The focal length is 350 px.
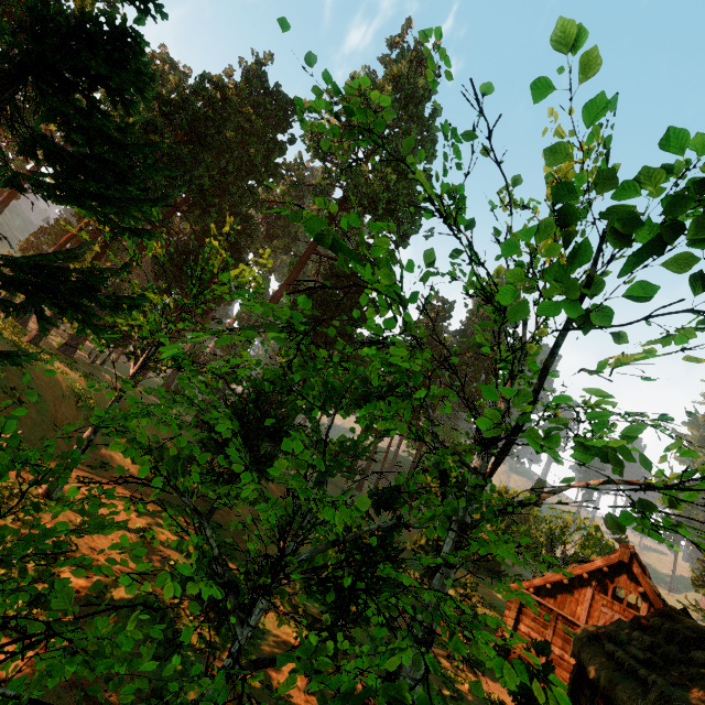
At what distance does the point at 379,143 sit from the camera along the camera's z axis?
526 centimetres

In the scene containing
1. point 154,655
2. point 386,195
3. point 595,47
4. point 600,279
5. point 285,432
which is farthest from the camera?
point 386,195

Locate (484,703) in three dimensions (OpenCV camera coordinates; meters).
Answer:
(5.30, 14.13, 14.20)

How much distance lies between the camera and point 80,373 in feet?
79.6

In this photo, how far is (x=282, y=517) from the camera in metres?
25.4

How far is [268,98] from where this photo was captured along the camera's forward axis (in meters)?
40.5

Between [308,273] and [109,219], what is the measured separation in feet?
241

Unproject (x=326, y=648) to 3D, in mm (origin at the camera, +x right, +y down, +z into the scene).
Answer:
(-209, 2388, 2846)

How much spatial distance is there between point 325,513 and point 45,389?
22297 millimetres

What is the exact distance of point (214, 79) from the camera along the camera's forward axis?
2712 cm

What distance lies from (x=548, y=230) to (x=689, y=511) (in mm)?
96784

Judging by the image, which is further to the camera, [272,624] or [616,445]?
[272,624]

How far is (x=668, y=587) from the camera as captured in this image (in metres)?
78.1

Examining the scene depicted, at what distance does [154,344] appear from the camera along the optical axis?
575 inches

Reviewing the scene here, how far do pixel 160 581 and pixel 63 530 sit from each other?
123 cm

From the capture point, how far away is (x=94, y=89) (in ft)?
20.5

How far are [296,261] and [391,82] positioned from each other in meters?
22.3

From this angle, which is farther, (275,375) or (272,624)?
(272,624)

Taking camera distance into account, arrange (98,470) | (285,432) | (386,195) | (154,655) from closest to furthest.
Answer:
1. (154,655)
2. (285,432)
3. (98,470)
4. (386,195)

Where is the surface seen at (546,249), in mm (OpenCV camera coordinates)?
(2566, -1359, 4652)

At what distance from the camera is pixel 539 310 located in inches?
186

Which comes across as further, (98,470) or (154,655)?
(98,470)

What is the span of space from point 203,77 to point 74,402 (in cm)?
2552
